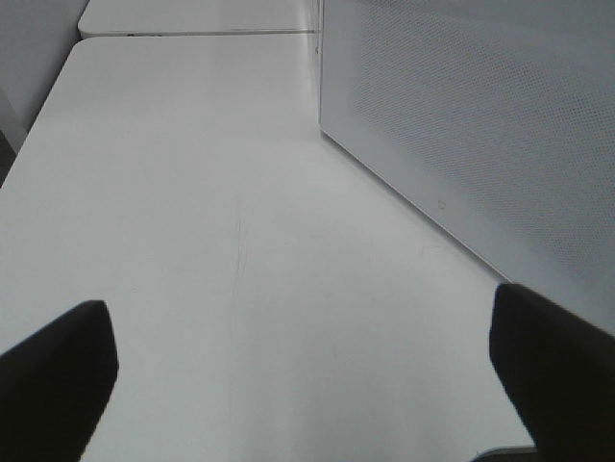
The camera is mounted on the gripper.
Which is nearer in depth, the spot near x=480, y=126 or the surface at x=18, y=242?
The spot near x=480, y=126, by the look of it.

Order the surface at x=137, y=346 and the surface at x=20, y=372 by distance to the camera: which is closest?
I'd say the surface at x=20, y=372.

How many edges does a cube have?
A cube has 12 edges.

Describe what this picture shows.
Two dark gripper fingers reach in from the lower corners over an empty, smooth white surface, with a large grey panel at the upper right.

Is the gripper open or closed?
The gripper is open, with its two dark fingers wide apart.

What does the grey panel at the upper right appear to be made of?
Painted metal or plastic

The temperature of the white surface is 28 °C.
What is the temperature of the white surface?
The white surface is at 28 °C.

